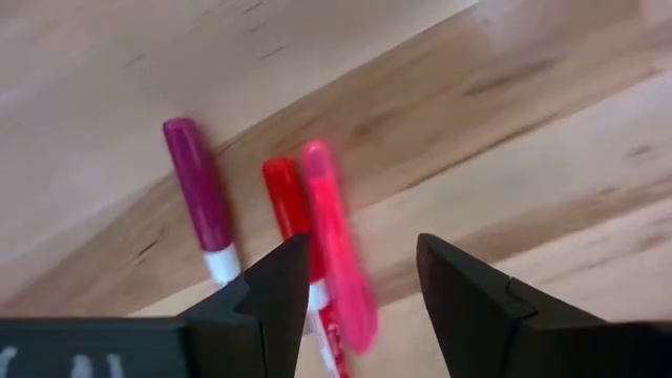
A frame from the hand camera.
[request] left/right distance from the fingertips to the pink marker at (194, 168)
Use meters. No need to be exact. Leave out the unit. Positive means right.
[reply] -0.06
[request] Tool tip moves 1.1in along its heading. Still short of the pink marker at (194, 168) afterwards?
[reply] no
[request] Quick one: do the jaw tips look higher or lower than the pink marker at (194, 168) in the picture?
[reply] lower
